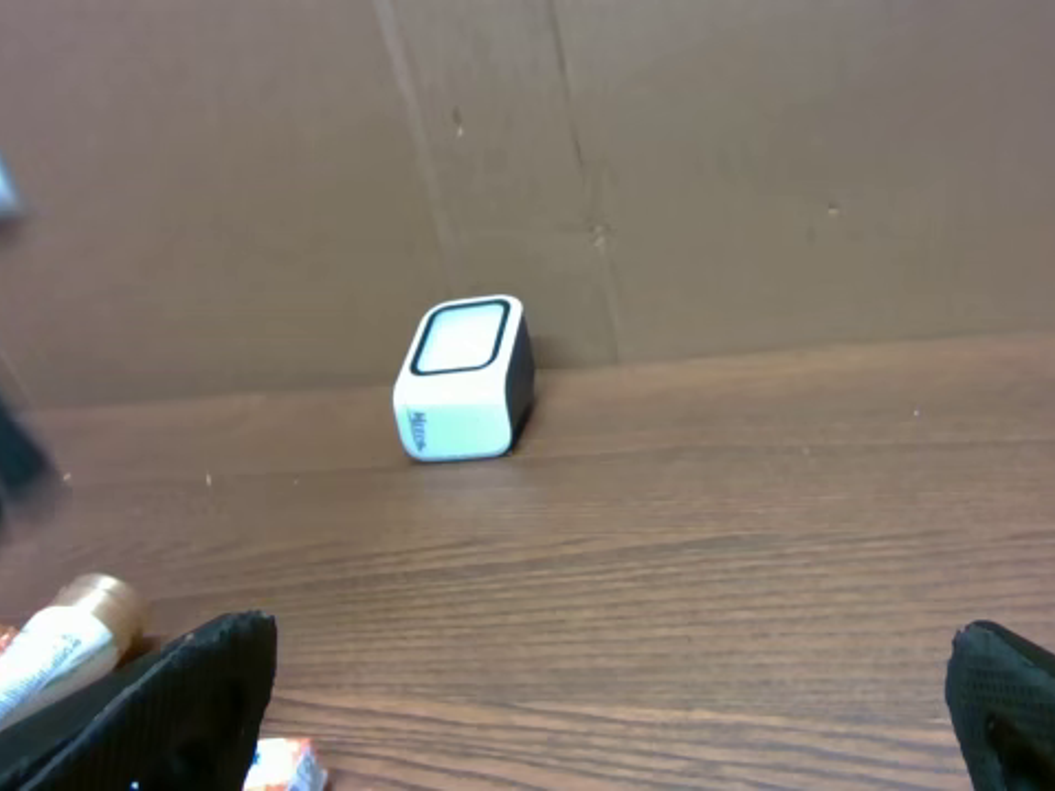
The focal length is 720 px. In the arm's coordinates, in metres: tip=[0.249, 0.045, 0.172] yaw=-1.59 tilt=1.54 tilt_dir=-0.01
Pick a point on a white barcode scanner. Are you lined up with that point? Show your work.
White barcode scanner: pixel (464, 392)
Going straight down, the gripper lands: below the image
Gap right in the image: about -0.137 m
Gap up in the image: about 0.393 m
Image right, in the arm's axes = (cos(yaw), sin(yaw)) = (cos(-1.59), sin(-1.59)) = (-0.019, -1.000)
Image up, in the arm's axes = (-sin(yaw), cos(yaw)) = (1.000, -0.019)
Move = gap right * image right + gap up * image up = -0.137 * (-0.019, -1.000) + 0.393 * (1.000, -0.019) = (0.396, 0.130) m
Goal = tip + move = (0.249, 0.045) + (0.396, 0.130) = (0.645, 0.175) m
Length of the move = sqrt(0.396^2 + 0.130^2) = 0.417 m
Lined up (within 0.02 m)? 0.417 >= 0.02, so no
